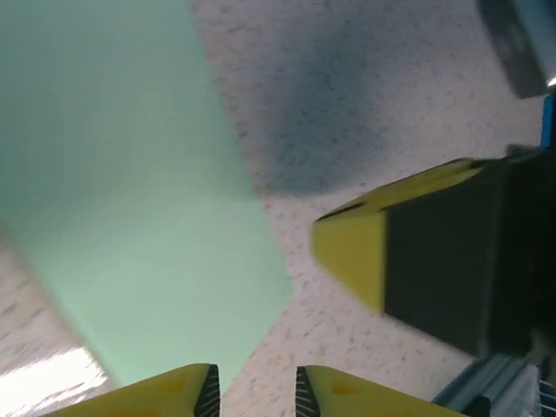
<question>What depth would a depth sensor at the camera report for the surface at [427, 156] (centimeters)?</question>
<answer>Approx. 31.7 centimeters</answer>
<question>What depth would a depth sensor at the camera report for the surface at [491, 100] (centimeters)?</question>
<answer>Approx. 39.6 centimeters</answer>
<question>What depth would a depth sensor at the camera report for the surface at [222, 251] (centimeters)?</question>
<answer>Approx. 18.8 centimeters</answer>
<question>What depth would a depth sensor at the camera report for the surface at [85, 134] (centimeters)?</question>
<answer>Approx. 14.1 centimeters</answer>
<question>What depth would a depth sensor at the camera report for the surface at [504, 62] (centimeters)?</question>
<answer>Approx. 16.1 centimeters</answer>
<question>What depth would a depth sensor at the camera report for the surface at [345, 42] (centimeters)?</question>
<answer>Approx. 23.7 centimeters</answer>
